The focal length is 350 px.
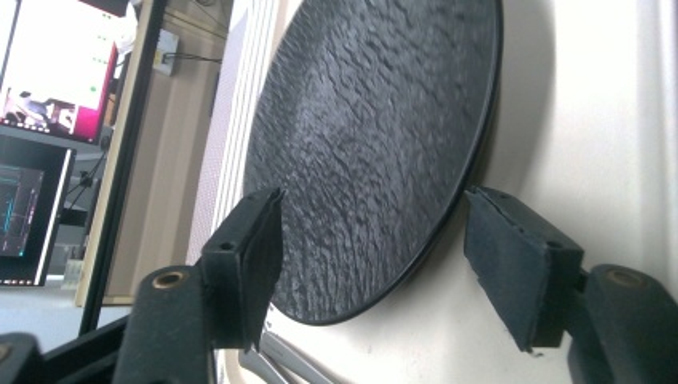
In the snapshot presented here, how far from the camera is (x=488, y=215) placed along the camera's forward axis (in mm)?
86

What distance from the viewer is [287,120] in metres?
0.243

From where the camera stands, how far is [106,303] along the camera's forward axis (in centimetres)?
125.3

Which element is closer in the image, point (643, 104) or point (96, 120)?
point (643, 104)

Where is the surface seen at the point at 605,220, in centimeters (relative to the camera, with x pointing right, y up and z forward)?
(7.2, -0.8, 9.3)

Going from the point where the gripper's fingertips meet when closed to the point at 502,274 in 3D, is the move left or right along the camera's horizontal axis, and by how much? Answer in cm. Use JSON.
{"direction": "right", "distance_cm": 2.8}

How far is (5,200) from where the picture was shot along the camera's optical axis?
141.3 centimetres

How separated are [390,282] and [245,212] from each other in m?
0.068

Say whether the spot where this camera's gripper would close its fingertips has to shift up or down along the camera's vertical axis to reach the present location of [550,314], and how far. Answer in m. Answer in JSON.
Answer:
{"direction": "down", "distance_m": 0.017}

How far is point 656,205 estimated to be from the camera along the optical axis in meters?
0.086

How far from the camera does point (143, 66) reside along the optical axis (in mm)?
1129

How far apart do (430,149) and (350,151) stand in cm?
5.5

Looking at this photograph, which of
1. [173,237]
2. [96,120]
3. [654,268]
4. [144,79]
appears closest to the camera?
[654,268]

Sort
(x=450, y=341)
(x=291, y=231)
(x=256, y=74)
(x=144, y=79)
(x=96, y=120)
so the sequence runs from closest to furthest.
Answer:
(x=450, y=341)
(x=291, y=231)
(x=256, y=74)
(x=144, y=79)
(x=96, y=120)

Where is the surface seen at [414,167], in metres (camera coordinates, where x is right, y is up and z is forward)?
(0.031, 0.010, 0.141)

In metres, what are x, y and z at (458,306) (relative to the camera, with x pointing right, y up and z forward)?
(0.042, -0.041, 0.124)

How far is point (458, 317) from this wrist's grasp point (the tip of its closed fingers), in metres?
0.051

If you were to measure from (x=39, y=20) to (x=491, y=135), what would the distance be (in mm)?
1984

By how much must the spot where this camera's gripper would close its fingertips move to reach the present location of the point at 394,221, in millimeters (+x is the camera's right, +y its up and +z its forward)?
(13, -5, 31)

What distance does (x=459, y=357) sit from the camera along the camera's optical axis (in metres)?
0.120

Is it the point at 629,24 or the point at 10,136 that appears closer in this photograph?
the point at 629,24

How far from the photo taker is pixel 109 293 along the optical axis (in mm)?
1261

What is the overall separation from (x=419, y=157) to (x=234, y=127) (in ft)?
1.023

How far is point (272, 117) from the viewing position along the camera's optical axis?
25.6 centimetres

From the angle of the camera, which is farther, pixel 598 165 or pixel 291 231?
pixel 291 231

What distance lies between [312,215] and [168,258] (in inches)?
54.90

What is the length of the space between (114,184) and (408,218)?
114.6 cm
